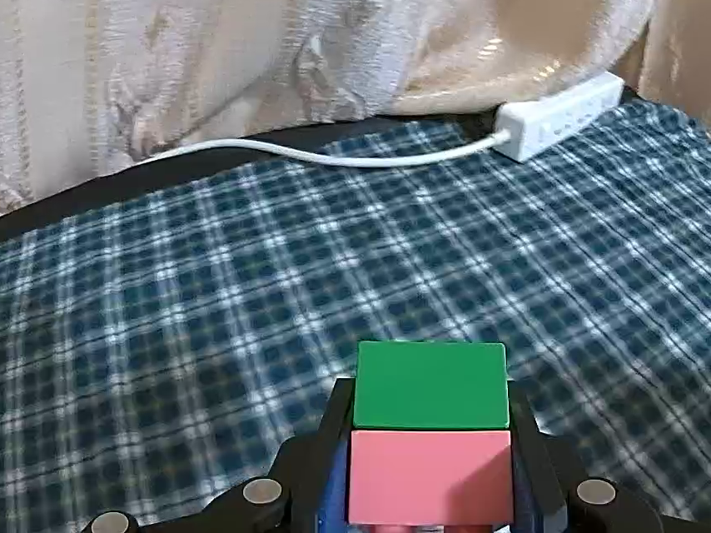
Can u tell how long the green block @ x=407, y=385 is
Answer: 1.2 inches
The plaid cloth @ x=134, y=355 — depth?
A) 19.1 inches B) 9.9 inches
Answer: B) 9.9 inches
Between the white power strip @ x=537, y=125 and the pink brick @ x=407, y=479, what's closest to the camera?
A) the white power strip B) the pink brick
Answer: B) the pink brick
